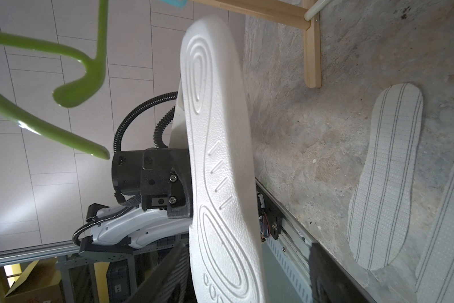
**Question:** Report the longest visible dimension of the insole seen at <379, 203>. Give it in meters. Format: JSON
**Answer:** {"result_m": 0.220}

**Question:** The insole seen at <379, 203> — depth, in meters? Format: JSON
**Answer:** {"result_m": 0.241}

